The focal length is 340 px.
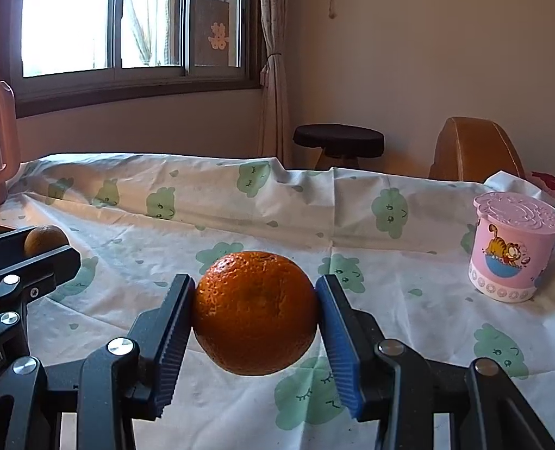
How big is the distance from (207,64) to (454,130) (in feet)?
5.004

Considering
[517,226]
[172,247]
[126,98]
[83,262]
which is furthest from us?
[126,98]

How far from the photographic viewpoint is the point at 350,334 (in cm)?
8.7

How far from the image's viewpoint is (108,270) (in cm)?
29.2

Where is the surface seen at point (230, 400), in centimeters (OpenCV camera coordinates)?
(-2.6, 10.8, 18.2)

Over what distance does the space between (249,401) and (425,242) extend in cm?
26.6

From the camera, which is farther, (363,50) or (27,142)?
(363,50)

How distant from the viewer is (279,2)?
197.0 cm

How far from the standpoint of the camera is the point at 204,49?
6.173 ft

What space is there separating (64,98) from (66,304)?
48.39 inches

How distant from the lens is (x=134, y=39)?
4.608 ft

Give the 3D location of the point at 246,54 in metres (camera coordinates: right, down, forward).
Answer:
(-0.206, -1.203, 2.127)

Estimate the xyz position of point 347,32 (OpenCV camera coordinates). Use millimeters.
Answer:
(542, -1405, 2138)

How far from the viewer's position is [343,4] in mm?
2055

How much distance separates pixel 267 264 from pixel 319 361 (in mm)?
129

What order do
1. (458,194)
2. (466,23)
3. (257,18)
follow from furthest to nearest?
(257,18)
(466,23)
(458,194)

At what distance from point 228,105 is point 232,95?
8.0 centimetres

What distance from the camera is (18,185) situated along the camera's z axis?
0.454 metres

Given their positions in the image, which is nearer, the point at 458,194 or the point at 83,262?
the point at 83,262

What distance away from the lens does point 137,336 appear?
0.083 m

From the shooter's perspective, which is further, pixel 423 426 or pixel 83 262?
pixel 83 262

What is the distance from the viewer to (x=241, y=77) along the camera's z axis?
7.063 feet

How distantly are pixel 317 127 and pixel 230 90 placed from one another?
2.086ft
